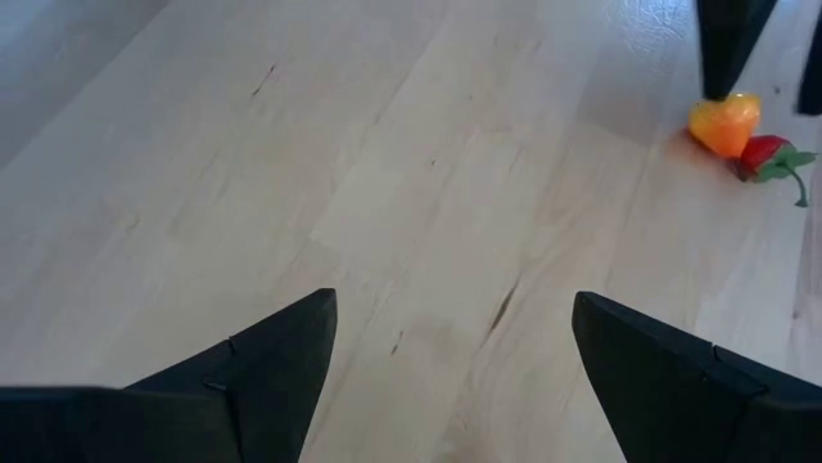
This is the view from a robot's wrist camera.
| the small red strawberry-like fruit at x=772, y=158 distance along gripper axis | 128 mm |
| the small red strawberry-like fruit at x=772, y=158 lateral offset | 183 mm to the right |
| EE-frame vertical error the small red strawberry-like fruit at x=772, y=158 | 19 mm up |
